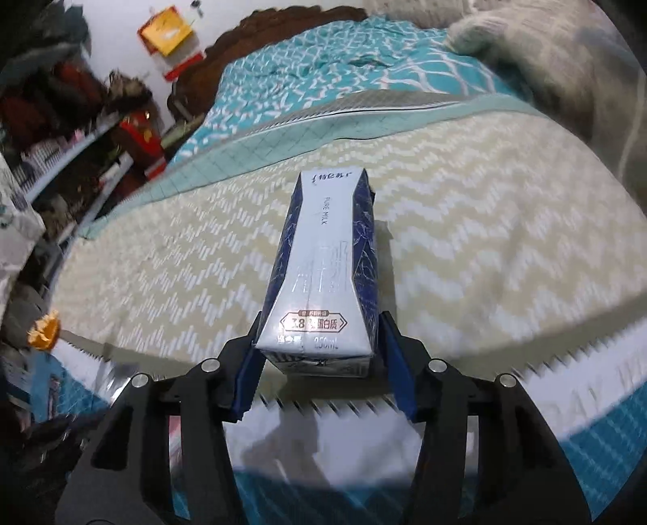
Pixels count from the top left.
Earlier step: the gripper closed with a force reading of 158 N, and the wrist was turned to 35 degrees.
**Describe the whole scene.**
A black gripper reaches toward a white and blue carton on a bed with beige, white and teal bedding. A dark headboard and more bedding are at the far end of the bed. Shelves crowded with assorted items stand on the left.

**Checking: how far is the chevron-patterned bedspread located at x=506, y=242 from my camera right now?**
About 0.134 meters.

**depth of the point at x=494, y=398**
About 0.057 meters.

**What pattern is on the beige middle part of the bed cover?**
It has rows of pale zigzag lines on a beige background.

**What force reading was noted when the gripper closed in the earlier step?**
The force reading was 158 N.

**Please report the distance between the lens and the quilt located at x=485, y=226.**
About 0.148 meters.

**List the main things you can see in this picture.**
Carton, black gripper, bed, bedding, headboard, cluttered shelves

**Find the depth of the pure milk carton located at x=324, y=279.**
About 0.103 meters.

